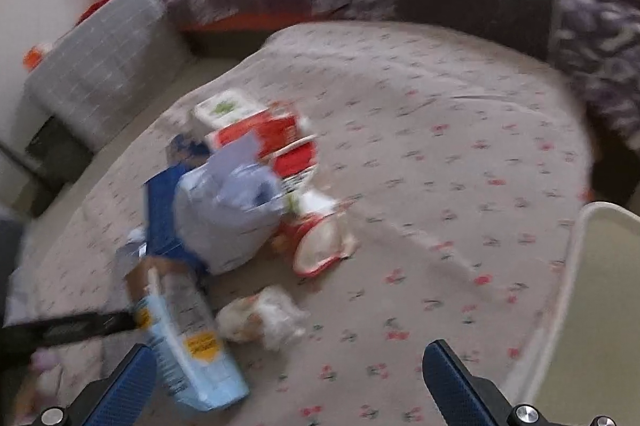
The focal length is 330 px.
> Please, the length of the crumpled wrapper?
62 mm.
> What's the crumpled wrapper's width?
42 mm.
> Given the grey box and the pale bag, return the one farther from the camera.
The grey box.
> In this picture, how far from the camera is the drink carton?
216 mm.
